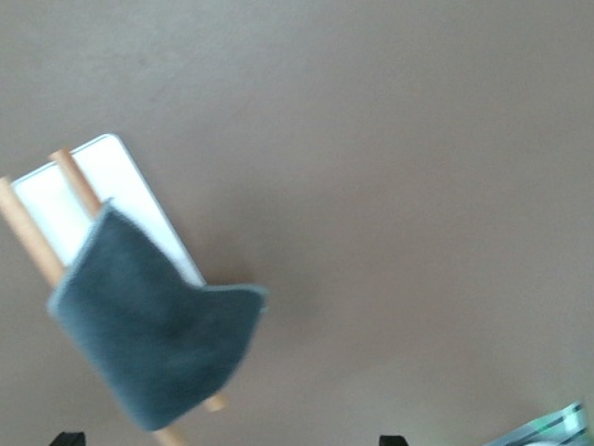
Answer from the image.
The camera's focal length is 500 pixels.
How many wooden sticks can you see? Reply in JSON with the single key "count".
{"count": 2}
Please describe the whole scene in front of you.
On the left of a plain brownish-grey surface, a blue-grey cloth lies over two light wooden sticks and a flat white object with rounded corners. Part of something with green, white and dark patches shows in the bottom right corner, and two small black tips poke in along the bottom edge. The rest of the surface is empty.
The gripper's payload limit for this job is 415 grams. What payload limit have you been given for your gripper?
My gripper's payload limit is 415 grams.
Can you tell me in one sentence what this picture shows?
A blue-grey cloth is draped over two wooden sticks and a white, flat, round-cornered object on a plain brownish-grey surface.
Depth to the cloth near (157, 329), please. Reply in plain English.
357 millimetres or so.
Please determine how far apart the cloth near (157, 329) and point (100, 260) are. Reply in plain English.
About 66 millimetres apart.
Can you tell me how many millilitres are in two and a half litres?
There are 2,500 millilitres in two and a half litres.
